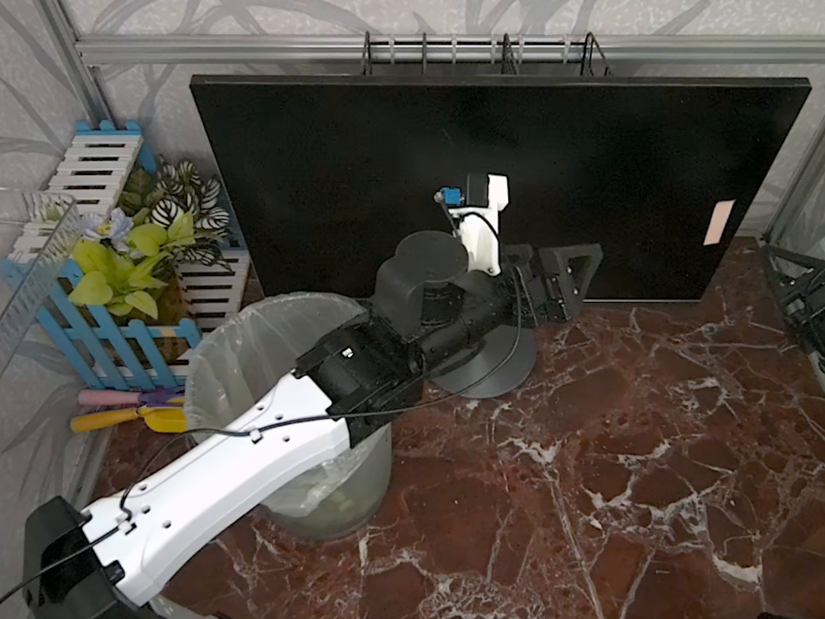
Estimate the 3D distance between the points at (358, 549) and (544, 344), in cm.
43.9
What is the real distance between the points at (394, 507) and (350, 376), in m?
0.461
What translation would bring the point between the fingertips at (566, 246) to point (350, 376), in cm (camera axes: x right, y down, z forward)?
-19.6, 11.1, -14.3
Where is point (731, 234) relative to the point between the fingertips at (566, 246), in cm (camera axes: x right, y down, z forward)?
23.4, -2.5, 15.1
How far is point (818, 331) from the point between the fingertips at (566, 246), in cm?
28.0
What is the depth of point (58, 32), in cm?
91.9
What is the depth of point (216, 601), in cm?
82.3
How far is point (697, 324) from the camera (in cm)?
110.7
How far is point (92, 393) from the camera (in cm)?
100.5
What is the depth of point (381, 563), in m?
0.852
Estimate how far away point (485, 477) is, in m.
0.927
